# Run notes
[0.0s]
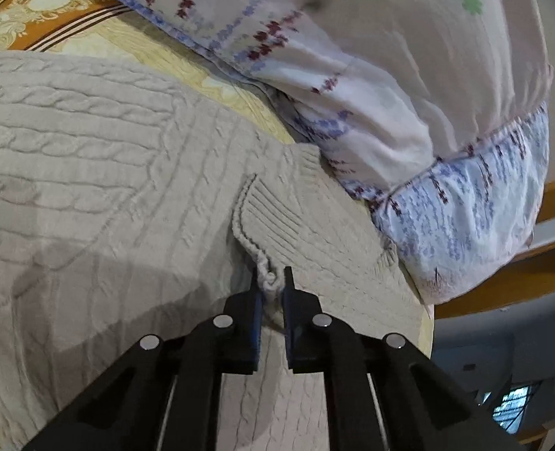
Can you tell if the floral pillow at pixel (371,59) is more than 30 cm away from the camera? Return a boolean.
false
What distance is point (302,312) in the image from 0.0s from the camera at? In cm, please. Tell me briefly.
Depth: 8.9 cm.
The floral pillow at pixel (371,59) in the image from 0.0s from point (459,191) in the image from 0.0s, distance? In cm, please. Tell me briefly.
Just about 20.8 cm.
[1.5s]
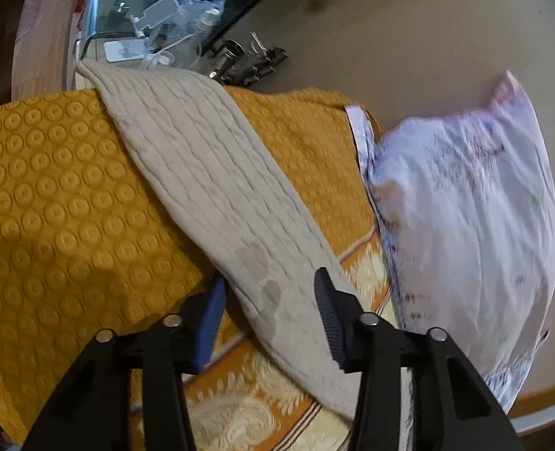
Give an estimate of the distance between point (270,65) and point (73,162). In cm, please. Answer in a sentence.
The distance is about 54.0 cm.
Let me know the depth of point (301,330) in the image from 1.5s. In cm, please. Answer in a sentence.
I'd say 15.3 cm.
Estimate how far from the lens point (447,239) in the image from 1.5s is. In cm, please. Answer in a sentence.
I'd say 25.1 cm.
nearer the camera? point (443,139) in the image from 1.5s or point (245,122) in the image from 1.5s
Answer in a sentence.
Point (245,122) in the image from 1.5s sits closer.
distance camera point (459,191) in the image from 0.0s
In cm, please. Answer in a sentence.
Point (459,191) in the image from 0.0s sits about 23.8 cm away.
